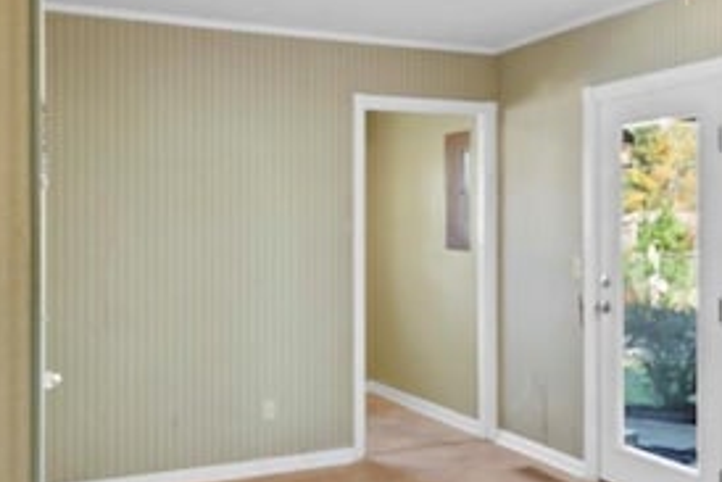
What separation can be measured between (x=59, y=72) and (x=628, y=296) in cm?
300

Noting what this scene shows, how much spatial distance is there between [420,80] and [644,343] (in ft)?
6.71

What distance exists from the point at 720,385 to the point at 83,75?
3355mm

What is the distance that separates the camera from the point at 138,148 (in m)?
4.80

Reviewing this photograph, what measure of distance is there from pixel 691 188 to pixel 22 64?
9.46 feet

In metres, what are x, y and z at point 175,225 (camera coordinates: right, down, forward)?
(-0.94, -0.09, 4.87)

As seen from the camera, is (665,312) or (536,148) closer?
(665,312)

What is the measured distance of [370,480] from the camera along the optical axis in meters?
4.88

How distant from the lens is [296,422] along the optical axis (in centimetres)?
514

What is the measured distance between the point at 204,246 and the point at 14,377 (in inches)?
102

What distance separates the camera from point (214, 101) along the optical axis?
16.3ft

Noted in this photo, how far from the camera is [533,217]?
5.27 m

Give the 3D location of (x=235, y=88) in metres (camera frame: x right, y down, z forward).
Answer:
(-0.66, -0.82, 5.00)

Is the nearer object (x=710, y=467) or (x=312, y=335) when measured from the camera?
(x=710, y=467)

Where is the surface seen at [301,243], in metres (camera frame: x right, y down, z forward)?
(-0.31, 0.01, 5.14)

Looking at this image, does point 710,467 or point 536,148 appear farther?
point 536,148

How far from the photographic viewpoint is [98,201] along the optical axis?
4.73m

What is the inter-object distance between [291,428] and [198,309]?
2.73ft

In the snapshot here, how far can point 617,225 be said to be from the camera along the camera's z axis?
4539mm

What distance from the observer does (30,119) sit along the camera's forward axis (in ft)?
7.74

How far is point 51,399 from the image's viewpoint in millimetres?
4690
